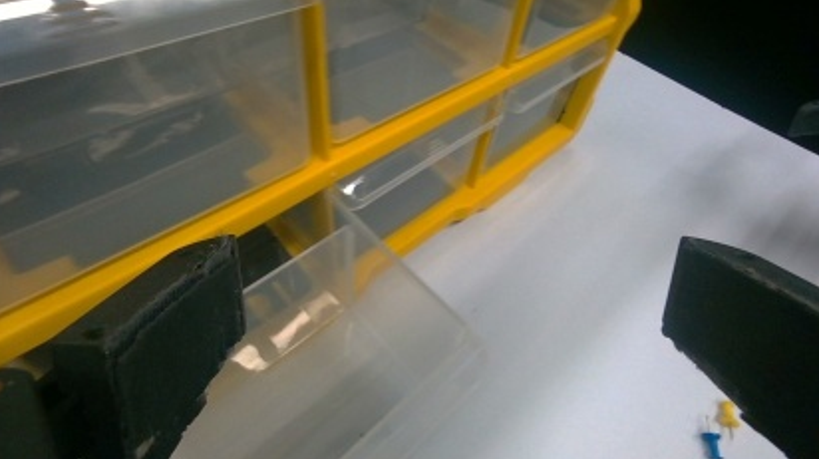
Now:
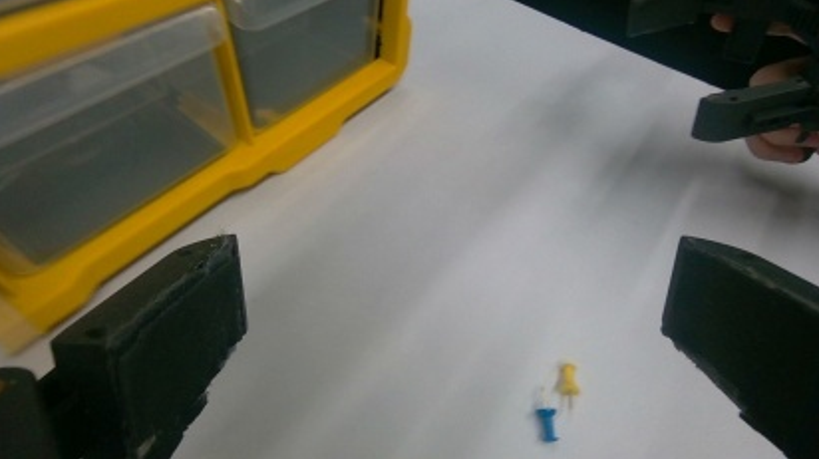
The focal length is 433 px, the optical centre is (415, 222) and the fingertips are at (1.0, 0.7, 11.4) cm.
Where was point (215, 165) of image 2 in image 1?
[443, 202]
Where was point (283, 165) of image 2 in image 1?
[486, 205]
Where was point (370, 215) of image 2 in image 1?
[554, 254]
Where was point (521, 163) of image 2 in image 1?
[674, 226]
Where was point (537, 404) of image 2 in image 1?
[703, 429]
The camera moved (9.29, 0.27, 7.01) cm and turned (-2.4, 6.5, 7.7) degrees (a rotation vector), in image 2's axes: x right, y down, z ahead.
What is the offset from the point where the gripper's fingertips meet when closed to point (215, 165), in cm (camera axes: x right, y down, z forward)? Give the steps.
Match in image 1: (443, 202)
Lens distortion: small
With the camera's turn undone = (443, 202) rotated by (2.4, -6.5, -7.7) degrees = (390, 184)
Disparity in x = 390 - 215 = 175 px
Pixels from centre = 390 - 415 = -25 px
Depth = (focal length * move right - pixels from centre * move ahead) / disparity = (433 * 9.29 - (-25) * 7.01) / 175 = (4022.57 - (-175.25)) / 175 = 4197.82 / 175 = 24.0 cm
Right of the camera = (x - centre x) * depth / focal length = (215 - 415) * 24.0 / 433 = -11.1 cm
Down from the camera = (y - centre y) * depth / focal length = (165 - 222) * 24.0 / 433 = -3.2 cm
From the fingertips = (right, down, depth) - fingertips = (-11.1, -3.2, 24.0) - (1.0, 0.7, 11.4) = (-12.1, -3.9, 12.6) cm
Between the fingers? no
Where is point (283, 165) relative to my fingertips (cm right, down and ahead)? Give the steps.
Match in image 1: (486, 205)
Lens distortion: small
With the camera's turn undone = (486, 205) rotated by (2.4, -6.5, -7.7) degrees = (432, 181)
Disparity in x = 432 - 283 = 149 px
Pixels from centre = 432 - 415 = 17 px
Depth = (focal length * move right - pixels from centre * move ahead) / disparity = (433 * 9.29 - 17 * 7.01) / 149 = (4022.57 - 119.17) / 149 = 3903.4 / 149 = 26.2 cm
Right of the camera = (x - centre x) * depth / focal length = (283 - 415) * 26.2 / 433 = -8.0 cm
Down from the camera = (y - centre y) * depth / focal length = (165 - 222) * 26.2 / 433 = -3.4 cm
From the fingertips = (right, down, depth) - fingertips = (-8.0, -3.4, 26.2) - (1.0, 0.7, 11.4) = (-9.0, -4.1, 14.8) cm
Between the fingers? no
